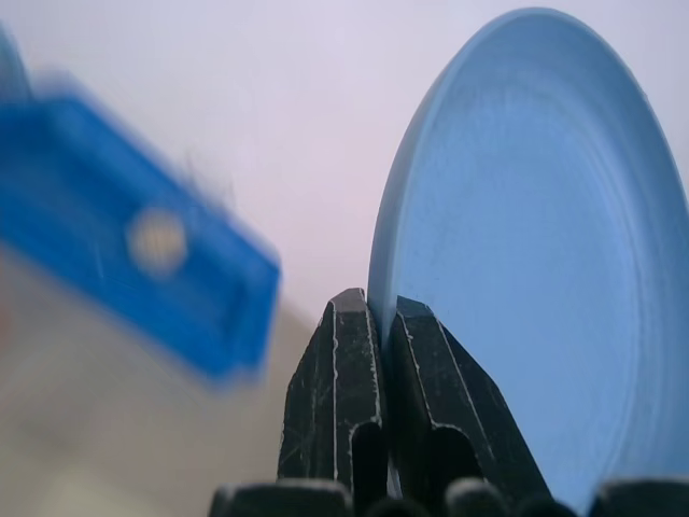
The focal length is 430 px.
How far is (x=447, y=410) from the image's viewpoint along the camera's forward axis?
61 mm

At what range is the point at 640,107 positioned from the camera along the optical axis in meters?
0.175

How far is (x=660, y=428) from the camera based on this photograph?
0.580 feet

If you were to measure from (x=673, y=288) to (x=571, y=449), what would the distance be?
0.318 ft

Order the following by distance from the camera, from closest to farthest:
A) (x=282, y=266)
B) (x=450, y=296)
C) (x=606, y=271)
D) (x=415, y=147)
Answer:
(x=415, y=147) → (x=450, y=296) → (x=606, y=271) → (x=282, y=266)

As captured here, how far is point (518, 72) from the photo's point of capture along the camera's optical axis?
140 mm

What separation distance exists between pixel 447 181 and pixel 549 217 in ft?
0.185

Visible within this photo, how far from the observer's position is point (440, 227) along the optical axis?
0.409 feet

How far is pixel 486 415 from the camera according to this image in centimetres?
6.1

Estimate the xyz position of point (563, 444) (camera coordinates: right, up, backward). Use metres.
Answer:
(0.082, -0.068, -0.152)

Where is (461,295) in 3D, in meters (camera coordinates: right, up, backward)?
(0.037, -0.011, -0.127)

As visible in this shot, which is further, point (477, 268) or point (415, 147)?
point (477, 268)

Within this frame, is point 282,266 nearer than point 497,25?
No

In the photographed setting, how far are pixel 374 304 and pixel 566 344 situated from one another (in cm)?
11.4

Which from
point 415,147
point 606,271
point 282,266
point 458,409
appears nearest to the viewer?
point 458,409

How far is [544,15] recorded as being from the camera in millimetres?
128

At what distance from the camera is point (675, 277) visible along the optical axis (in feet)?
0.634

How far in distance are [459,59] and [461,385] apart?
3.20 inches

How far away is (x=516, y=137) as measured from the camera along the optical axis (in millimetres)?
147

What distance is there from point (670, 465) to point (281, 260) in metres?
0.524

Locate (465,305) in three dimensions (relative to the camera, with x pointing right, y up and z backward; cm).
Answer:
(3.8, -1.4, -12.8)

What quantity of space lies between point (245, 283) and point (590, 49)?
539 millimetres

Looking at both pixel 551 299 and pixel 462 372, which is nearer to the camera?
pixel 462 372
